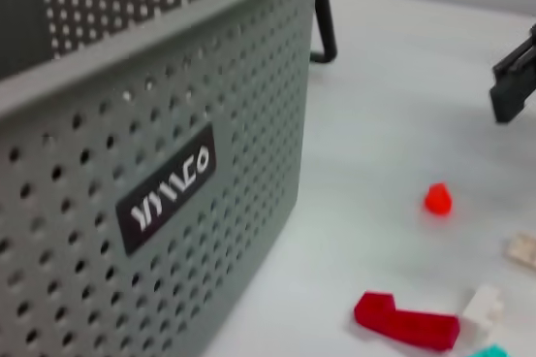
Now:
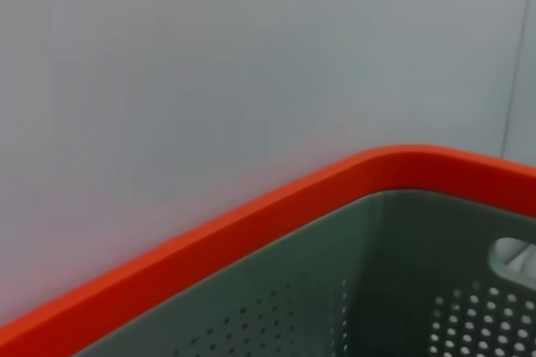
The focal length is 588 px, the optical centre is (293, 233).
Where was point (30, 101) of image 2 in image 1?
out of view
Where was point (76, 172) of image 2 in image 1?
out of view
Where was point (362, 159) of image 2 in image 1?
out of view
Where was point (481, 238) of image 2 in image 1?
out of view
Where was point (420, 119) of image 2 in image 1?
out of view
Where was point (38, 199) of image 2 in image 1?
out of view
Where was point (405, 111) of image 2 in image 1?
out of view
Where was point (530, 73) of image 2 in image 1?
out of view
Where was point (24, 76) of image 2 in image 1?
out of view
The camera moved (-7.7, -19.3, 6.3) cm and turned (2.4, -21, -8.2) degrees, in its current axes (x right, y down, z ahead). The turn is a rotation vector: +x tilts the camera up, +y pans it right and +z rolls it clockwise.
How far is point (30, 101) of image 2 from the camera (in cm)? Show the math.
Match in image 1: out of view, so can't triangulate
Depth ≈ 20.9 cm
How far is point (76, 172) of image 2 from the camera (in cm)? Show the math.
Match in image 1: out of view, so can't triangulate
Depth ≈ 23.1 cm
